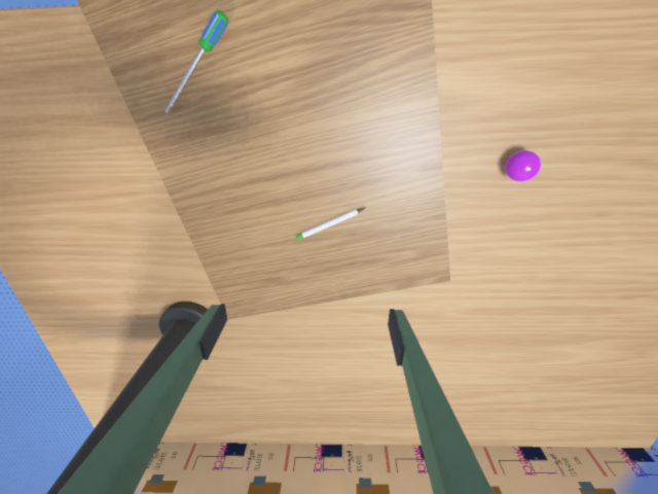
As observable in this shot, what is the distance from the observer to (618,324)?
48.5 cm

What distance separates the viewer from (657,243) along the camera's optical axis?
0.42 meters

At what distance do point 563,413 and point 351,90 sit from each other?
700 millimetres

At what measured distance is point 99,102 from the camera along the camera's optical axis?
0.36 metres

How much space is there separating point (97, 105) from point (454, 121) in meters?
0.43

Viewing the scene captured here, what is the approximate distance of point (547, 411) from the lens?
1.903 ft

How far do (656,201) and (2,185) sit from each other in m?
0.88

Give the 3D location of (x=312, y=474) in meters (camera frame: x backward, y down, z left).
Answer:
(-0.595, 0.450, 0.034)

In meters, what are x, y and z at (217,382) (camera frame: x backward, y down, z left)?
(-0.574, 0.258, 0.213)

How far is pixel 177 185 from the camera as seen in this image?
1.333 feet

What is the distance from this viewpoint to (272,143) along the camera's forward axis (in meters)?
0.38

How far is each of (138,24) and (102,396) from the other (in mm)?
656

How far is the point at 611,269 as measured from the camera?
0.44m

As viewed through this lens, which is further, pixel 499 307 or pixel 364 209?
pixel 499 307

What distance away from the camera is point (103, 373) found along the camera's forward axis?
57.3cm

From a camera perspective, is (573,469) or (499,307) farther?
(573,469)

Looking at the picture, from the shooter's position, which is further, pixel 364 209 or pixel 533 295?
pixel 533 295
